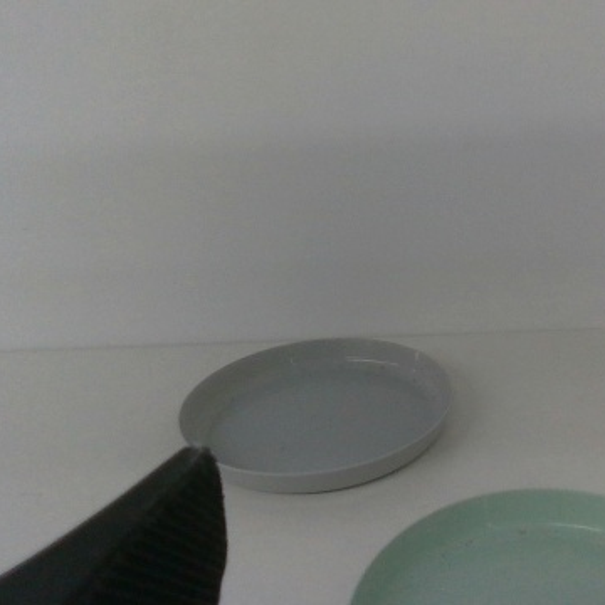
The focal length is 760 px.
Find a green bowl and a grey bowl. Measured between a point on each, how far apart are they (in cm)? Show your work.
Green bowl: at (530, 547), depth ≈ 39.5 cm
Grey bowl: at (316, 412), depth ≈ 54.2 cm
Difference across the image ≈ 13.7 cm
Depth difference = 54.2 − 39.5 = 14.7 cm
Straight-line distance = √(difference across the image² + depth difference²) = √(13.7² + 14.7²) = 20.1 cm
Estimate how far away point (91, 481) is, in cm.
47.4
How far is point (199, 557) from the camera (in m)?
0.11
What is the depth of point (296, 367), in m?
0.60
